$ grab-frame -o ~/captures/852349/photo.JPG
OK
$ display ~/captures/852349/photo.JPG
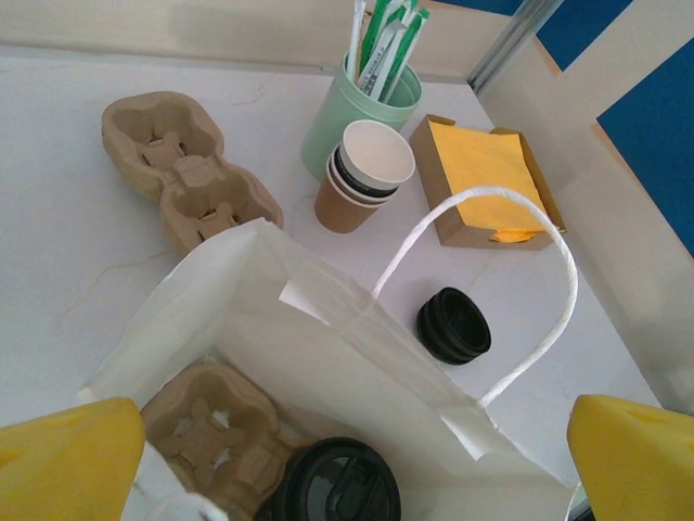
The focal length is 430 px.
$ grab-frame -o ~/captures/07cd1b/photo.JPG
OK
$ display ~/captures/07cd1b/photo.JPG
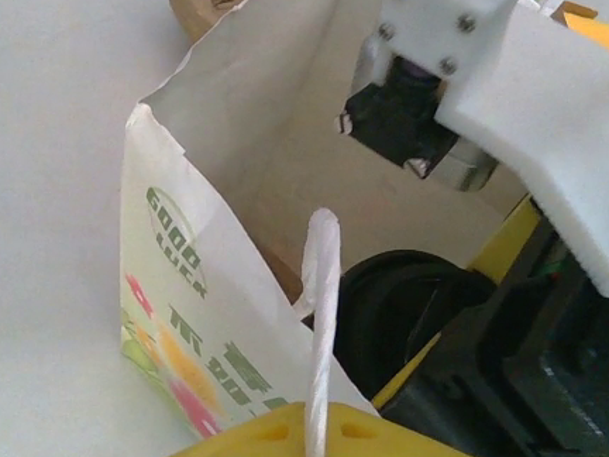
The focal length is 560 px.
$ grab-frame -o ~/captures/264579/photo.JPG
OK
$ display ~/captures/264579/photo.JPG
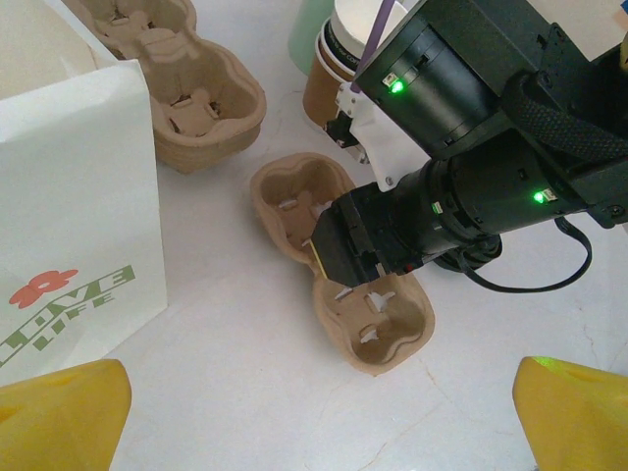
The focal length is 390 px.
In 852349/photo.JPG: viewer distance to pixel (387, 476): 30.9cm
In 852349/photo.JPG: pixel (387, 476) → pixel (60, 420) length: 27.5cm
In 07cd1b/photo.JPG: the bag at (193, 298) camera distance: 18.4cm
